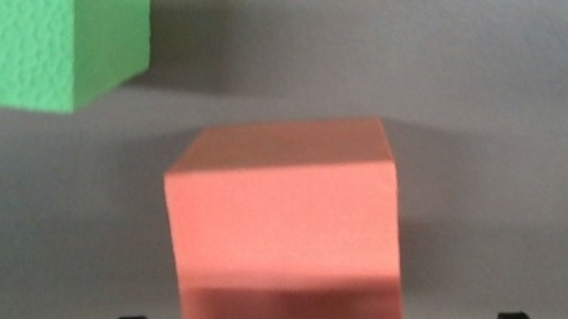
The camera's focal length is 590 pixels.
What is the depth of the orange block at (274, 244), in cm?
15.6
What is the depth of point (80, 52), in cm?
15.4
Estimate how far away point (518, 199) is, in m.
0.221
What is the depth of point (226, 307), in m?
0.160
